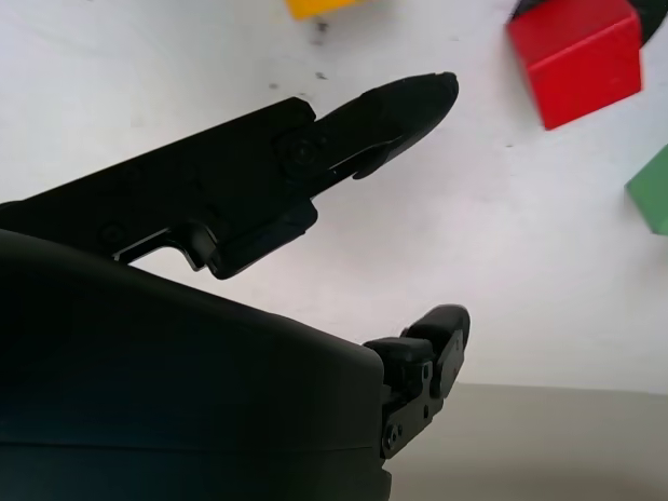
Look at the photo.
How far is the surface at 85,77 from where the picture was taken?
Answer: Depth: 26.1 cm.
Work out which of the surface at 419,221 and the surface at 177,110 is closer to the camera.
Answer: It looks like the surface at 177,110 is nearer.
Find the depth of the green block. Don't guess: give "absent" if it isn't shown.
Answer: Maybe 29.6 cm.
